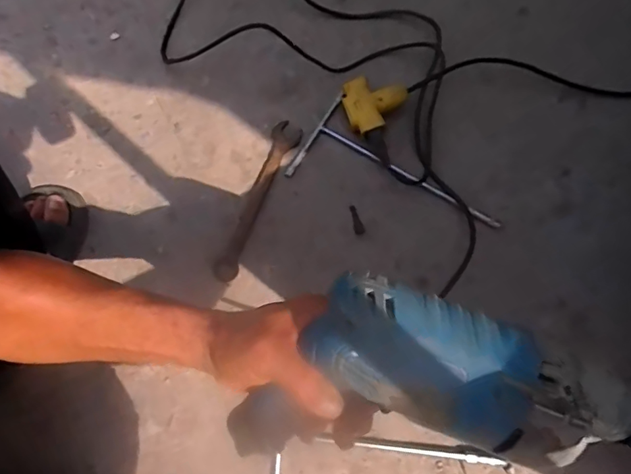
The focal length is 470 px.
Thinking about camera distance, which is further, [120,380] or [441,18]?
[441,18]

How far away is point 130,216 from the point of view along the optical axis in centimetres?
63.9

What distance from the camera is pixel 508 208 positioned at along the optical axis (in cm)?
69.5

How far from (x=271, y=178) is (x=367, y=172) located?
0.454 feet

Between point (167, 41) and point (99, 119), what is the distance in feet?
0.531

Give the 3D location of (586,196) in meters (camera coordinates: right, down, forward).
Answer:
(0.381, -0.058, 0.710)

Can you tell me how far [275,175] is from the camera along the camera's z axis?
2.199 feet

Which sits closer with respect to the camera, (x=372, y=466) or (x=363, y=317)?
(x=363, y=317)

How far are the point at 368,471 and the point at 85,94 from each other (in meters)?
0.663

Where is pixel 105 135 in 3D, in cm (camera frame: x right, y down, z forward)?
(-31.4, -15.2, 66.6)

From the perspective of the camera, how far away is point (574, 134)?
28.45 inches

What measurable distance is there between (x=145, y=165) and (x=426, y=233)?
1.342 feet

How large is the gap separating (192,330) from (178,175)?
1.230 ft

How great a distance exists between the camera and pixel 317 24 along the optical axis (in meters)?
0.727

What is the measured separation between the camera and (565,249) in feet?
2.260

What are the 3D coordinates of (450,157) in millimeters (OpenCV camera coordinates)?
(192, -116, 700)

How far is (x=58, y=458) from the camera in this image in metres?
0.562

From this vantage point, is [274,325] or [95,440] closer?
[274,325]

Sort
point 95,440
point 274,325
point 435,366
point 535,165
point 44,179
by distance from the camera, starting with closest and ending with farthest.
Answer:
point 435,366, point 274,325, point 95,440, point 44,179, point 535,165

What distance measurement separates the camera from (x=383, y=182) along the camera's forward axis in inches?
26.93

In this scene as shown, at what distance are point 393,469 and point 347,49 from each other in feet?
1.945

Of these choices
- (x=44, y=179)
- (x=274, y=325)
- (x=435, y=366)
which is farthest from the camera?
(x=44, y=179)

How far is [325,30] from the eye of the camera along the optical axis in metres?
0.726
